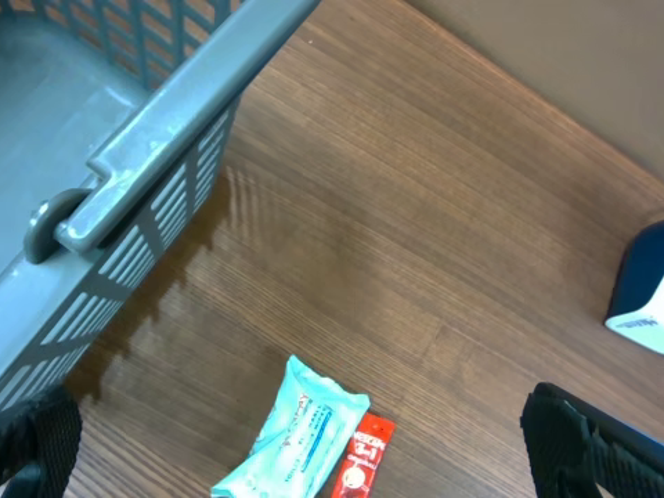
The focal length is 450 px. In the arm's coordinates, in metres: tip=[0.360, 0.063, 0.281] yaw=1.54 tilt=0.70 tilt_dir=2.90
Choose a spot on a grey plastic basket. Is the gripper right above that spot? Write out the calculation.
Grey plastic basket: at (13, 119)
Where the gripper would land: (239, 367)
Error right in the image ≈ -0.193 m
Error up in the image ≈ 0.195 m
Image right, in the arm's axes = (cos(yaw), sin(yaw)) = (cos(1.54), sin(1.54)) = (0.031, 1.000)
Image up, in the arm's axes = (-sin(yaw), cos(yaw)) = (-1.000, 0.031)
Move = error right × image right + error up × image up = -0.193 × (0.031, 1.000) + 0.195 × (-1.000, 0.031) = (-0.201, -0.187) m
Goal = tip + move = (0.360, 0.063) + (-0.201, -0.187) = (0.159, -0.124) m
Length of the move = √((-0.201)² + (-0.187)²) = 0.275 m
Lined up (within 0.02 m)? 0.275 ≥ 0.02, so no
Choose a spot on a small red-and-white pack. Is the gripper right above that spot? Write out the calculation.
Small red-and-white pack: at (372, 436)
Where the gripper would land: (239, 367)
Error right in the image ≈ 0.113 m
Error up in the image ≈ -0.056 m
Image right, in the arm's axes = (cos(yaw), sin(yaw)) = (cos(1.54), sin(1.54)) = (0.031, 1.000)
Image up, in the arm's axes = (-sin(yaw), cos(yaw)) = (-1.000, 0.031)
Move = error right × image right + error up × image up = 0.113 × (0.031, 1.000) + (-0.056) × (-1.000, 0.031) = (0.060, 0.111) m
Goal = tip + move = (0.360, 0.063) + (0.060, 0.111) = (0.420, 0.174) m
Length of the move = √(0.060² + 0.111²) = 0.126 m
Lined up (within 0.02 m)? 0.126 ≥ 0.02, so no
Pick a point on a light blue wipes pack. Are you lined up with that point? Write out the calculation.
Light blue wipes pack: at (317, 414)
Where the gripper would land: (239, 367)
Error right in the image ≈ 0.062 m
Error up in the image ≈ -0.036 m
Image right, in the arm's axes = (cos(yaw), sin(yaw)) = (cos(1.54), sin(1.54)) = (0.031, 1.000)
Image up, in the arm's axes = (-sin(yaw), cos(yaw)) = (-1.000, 0.031)
Move = error right × image right + error up × image up = 0.062 × (0.031, 1.000) + (-0.036) × (-1.000, 0.031) = (0.038, 0.061) m
Goal = tip + move = (0.360, 0.063) + (0.038, 0.061) = (0.398, 0.124) m
Length of the move = √(0.038² + 0.061²) = 0.072 m
Lined up (within 0.02 m)? 0.072 ≥ 0.02, so no
